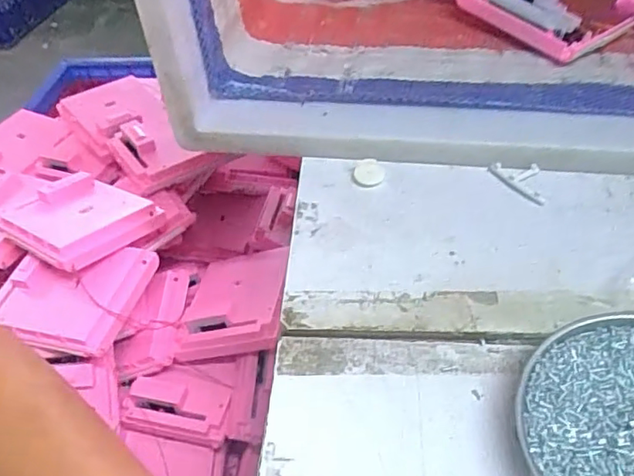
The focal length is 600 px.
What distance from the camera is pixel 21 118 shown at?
0.973m

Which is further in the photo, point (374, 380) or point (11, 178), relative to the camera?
point (11, 178)

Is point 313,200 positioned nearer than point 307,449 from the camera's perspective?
No

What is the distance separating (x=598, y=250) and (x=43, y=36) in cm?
216.4

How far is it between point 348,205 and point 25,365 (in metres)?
0.238

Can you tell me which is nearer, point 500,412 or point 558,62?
point 500,412

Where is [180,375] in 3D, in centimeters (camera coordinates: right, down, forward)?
(-15.8, 15.8, 69.4)

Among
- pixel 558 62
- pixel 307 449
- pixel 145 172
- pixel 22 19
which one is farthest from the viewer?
pixel 22 19

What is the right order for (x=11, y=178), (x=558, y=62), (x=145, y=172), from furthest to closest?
1. (x=11, y=178)
2. (x=145, y=172)
3. (x=558, y=62)

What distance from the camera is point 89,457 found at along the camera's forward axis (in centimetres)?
25.3

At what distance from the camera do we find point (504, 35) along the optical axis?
0.535m

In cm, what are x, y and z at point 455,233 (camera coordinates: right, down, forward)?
(9.4, -0.3, 41.0)

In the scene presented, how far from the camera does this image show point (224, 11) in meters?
0.522

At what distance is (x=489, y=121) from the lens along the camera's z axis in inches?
18.02

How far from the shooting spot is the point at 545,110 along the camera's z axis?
0.464m

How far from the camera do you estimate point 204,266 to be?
833 millimetres

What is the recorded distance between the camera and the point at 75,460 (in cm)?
24.8

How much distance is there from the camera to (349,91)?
0.497m

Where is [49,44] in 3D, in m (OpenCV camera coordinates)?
(-0.932, -0.673, 2.092)

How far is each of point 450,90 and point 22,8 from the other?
2045 mm

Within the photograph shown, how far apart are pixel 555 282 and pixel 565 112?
159 millimetres

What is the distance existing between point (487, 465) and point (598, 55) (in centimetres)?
36.9

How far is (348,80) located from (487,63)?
120mm
